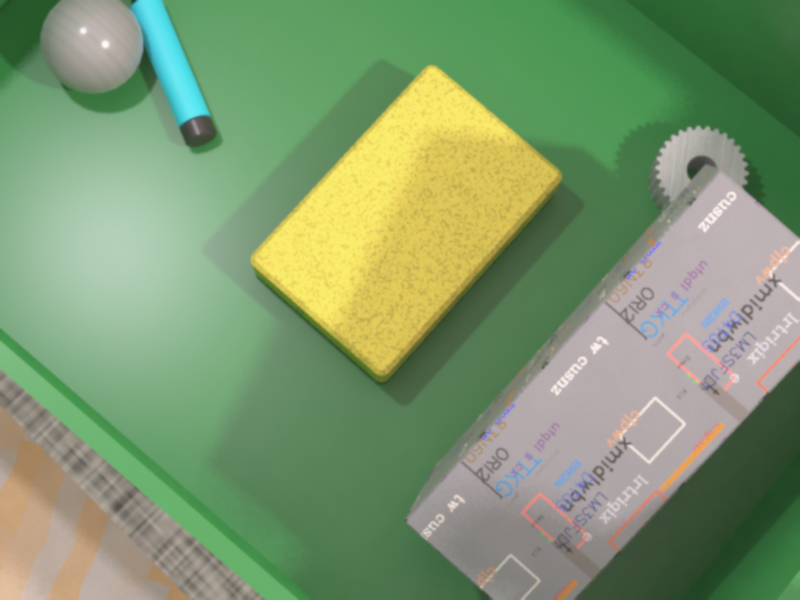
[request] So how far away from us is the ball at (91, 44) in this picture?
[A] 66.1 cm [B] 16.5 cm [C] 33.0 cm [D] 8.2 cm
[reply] A
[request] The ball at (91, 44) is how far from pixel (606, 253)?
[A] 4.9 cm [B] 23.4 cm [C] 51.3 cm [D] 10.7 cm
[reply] B
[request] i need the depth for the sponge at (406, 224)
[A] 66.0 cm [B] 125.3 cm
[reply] A
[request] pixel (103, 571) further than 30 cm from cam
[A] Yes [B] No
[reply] A
